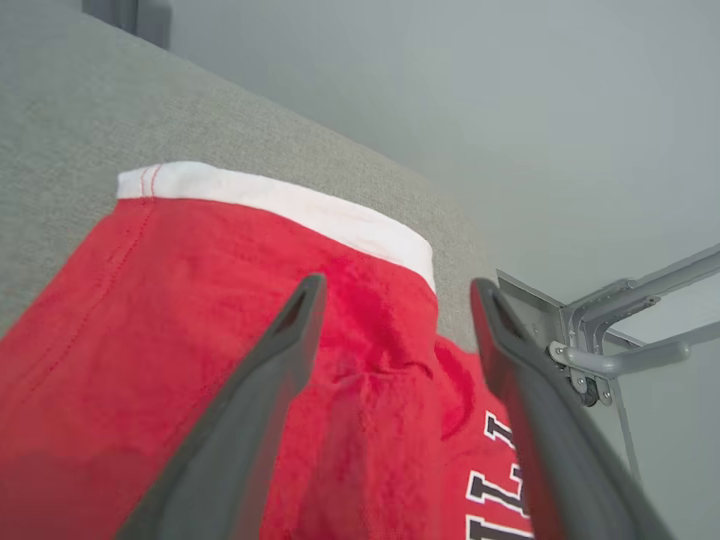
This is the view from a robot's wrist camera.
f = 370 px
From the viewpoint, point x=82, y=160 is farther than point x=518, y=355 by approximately 11.5 cm.
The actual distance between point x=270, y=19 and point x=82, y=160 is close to 39.1 cm.
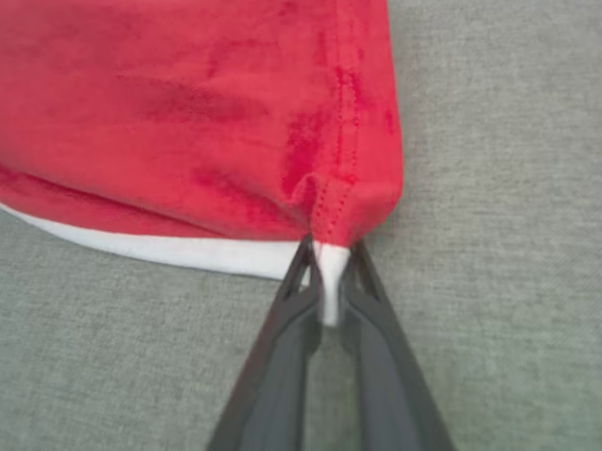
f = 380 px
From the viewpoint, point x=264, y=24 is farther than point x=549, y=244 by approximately 2.9 cm.
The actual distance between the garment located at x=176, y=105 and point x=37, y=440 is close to 10.6 cm.
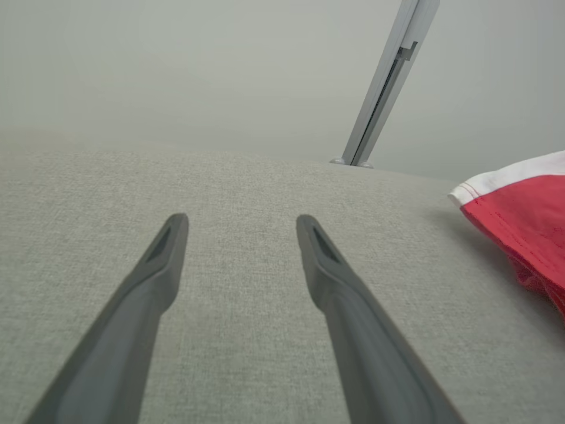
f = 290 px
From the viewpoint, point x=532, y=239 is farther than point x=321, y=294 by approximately 14.4 cm.
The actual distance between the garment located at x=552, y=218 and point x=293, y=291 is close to 20.3 cm.
